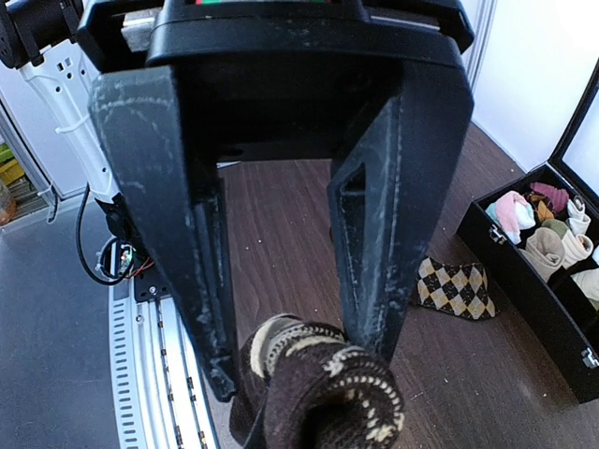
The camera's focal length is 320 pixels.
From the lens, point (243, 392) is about 3.1 inches away.
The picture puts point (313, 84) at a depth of 2.4 inches.
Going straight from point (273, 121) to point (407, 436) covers 14.7 inches.
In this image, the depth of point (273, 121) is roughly 3.1 inches.
